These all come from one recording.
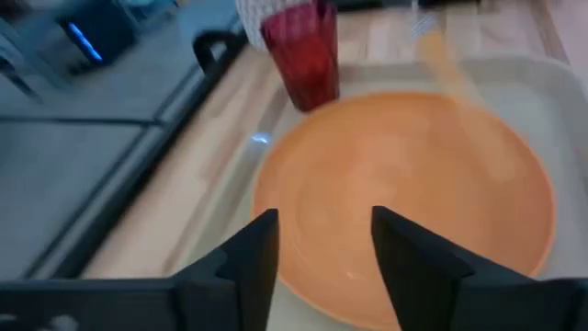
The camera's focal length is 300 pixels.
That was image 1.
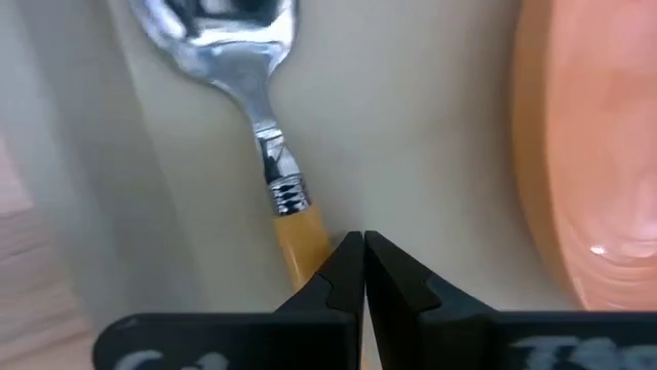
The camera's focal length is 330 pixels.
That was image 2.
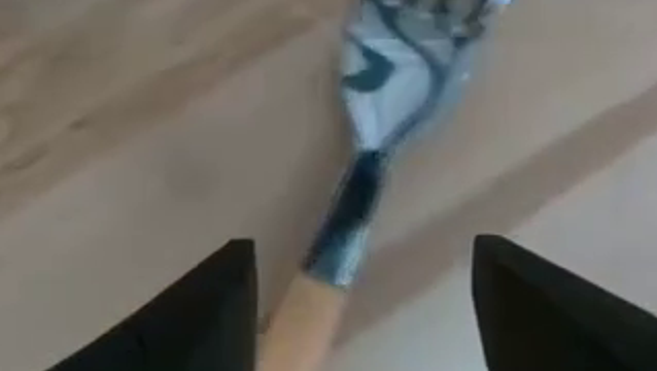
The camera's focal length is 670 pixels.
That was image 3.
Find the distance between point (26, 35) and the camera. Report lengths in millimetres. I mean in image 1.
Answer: The camera is 2946 mm from point (26, 35).
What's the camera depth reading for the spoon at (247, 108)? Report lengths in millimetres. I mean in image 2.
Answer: The depth is 91 mm.
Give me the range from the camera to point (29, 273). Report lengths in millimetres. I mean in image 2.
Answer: Close to 77 mm.
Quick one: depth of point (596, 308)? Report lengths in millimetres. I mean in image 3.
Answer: Depth: 80 mm.
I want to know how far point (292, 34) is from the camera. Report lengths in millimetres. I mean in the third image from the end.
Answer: Around 327 mm.
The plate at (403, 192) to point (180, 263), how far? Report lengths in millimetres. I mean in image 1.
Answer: It's about 219 mm.
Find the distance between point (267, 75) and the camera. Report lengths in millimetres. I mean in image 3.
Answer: 108 mm, roughly.
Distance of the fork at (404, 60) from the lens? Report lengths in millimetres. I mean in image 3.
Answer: 111 mm.
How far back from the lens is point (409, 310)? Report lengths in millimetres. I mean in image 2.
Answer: It's about 62 mm away.
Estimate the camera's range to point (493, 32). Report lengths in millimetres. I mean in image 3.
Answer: It's roughly 114 mm from the lens.
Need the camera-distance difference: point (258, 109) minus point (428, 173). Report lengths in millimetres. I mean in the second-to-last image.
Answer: Roughly -27 mm.
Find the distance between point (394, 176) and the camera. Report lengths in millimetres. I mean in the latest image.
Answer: Close to 119 mm.
